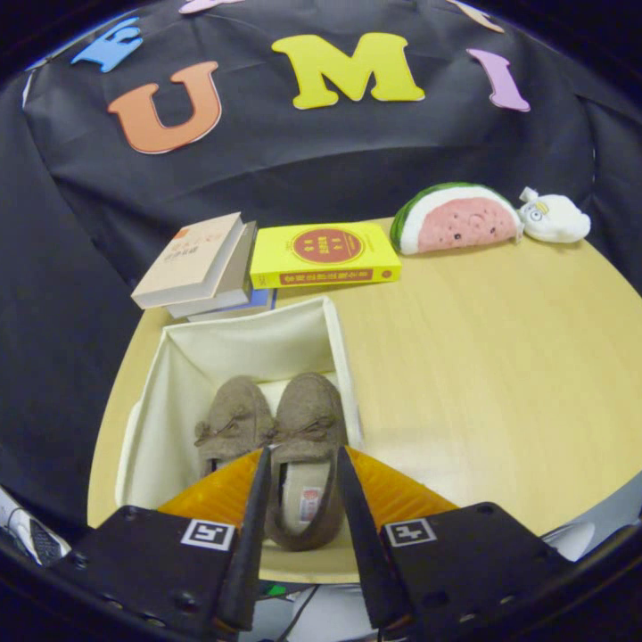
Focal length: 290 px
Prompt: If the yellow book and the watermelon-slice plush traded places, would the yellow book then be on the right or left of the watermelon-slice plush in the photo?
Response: right

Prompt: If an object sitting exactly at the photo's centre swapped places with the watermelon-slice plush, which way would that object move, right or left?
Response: right

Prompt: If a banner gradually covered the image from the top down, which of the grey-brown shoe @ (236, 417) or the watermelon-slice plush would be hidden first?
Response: the watermelon-slice plush

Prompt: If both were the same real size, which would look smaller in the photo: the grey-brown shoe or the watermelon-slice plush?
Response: the watermelon-slice plush

